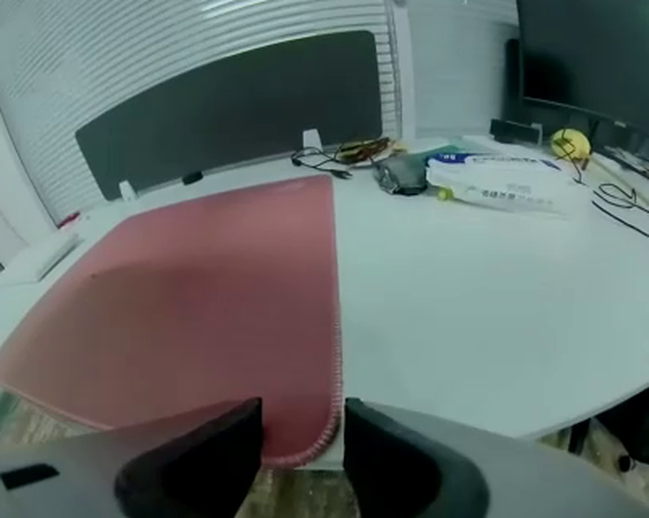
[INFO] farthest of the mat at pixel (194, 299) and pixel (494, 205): pixel (494, 205)
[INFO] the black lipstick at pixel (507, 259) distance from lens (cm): Not in the image.
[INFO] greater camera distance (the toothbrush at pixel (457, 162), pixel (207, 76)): Not in the image.
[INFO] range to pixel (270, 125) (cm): 49.8
